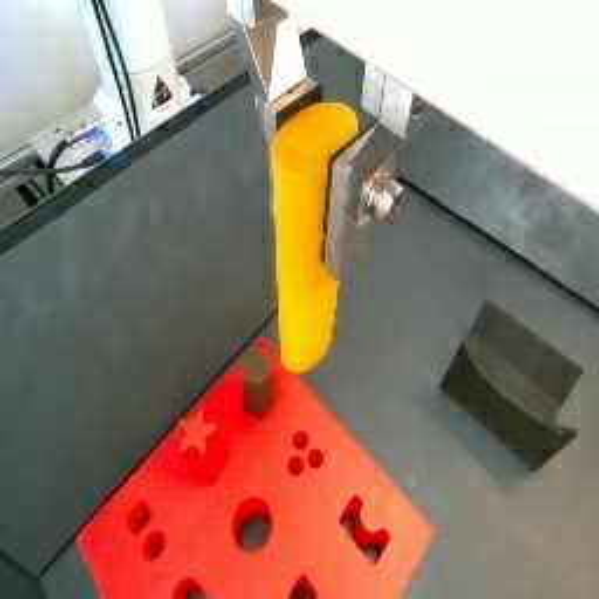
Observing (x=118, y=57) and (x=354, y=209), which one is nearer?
(x=354, y=209)

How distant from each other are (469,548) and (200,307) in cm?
35.2

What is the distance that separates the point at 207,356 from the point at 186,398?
45mm

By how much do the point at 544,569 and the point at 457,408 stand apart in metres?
0.140

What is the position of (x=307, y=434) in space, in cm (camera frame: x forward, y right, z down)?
(37.4, 1.6, 10.1)

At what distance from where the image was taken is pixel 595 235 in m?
0.501

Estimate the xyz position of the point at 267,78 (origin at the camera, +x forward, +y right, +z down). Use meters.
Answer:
(0.121, -0.008, -0.056)

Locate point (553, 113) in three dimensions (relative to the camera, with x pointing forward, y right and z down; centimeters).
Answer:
(5.9, 4.3, -2.3)

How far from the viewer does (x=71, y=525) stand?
14.52 inches

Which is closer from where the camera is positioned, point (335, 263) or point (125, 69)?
point (335, 263)

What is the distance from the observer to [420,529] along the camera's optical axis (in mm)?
330

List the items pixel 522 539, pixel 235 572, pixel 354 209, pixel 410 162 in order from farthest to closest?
pixel 410 162 > pixel 522 539 > pixel 235 572 > pixel 354 209

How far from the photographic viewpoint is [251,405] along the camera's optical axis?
373mm

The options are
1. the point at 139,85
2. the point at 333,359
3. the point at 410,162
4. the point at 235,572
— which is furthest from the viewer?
the point at 410,162

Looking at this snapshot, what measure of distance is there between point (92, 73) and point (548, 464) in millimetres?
938

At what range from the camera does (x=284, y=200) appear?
121 millimetres

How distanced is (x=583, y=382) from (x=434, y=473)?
226mm

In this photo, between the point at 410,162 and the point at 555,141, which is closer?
the point at 555,141

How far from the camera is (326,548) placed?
0.324m

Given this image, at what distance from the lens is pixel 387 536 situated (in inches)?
13.04

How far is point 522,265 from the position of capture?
54.9 centimetres

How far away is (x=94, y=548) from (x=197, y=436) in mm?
122

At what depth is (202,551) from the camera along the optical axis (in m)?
0.324
